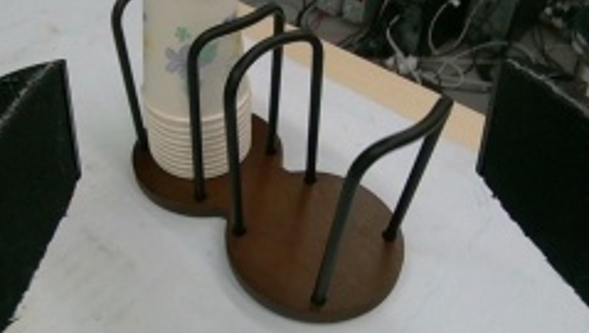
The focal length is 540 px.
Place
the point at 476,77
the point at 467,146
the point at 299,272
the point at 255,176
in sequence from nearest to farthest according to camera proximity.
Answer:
the point at 299,272 < the point at 255,176 < the point at 467,146 < the point at 476,77

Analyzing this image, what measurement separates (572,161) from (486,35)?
1.739 meters

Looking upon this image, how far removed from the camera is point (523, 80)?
10.0 cm

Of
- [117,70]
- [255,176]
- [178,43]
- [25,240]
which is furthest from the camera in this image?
[117,70]

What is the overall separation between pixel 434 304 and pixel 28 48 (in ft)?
1.367

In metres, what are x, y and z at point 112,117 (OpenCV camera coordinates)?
(-0.147, -0.039, 0.416)

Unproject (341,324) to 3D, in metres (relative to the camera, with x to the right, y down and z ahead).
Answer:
(0.024, 0.085, 0.303)

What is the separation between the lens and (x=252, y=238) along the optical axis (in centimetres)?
32.6

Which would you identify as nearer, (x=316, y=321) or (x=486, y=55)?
(x=316, y=321)

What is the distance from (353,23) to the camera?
1.835m

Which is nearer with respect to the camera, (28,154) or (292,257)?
(28,154)

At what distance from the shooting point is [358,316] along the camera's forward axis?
0.307 meters

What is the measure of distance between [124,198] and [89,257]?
0.050m

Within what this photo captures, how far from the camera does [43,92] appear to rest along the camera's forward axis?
0.088m

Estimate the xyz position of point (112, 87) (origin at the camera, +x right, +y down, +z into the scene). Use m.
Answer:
(-0.157, -0.068, 0.445)

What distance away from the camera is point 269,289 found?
0.302m

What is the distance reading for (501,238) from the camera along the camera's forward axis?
354 mm

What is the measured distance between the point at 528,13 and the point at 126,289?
1.680 m

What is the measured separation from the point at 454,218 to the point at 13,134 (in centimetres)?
32.3

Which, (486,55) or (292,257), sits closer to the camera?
(292,257)

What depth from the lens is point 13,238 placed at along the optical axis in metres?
0.079

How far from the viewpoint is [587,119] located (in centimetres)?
8.6

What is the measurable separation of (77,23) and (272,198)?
0.315 metres
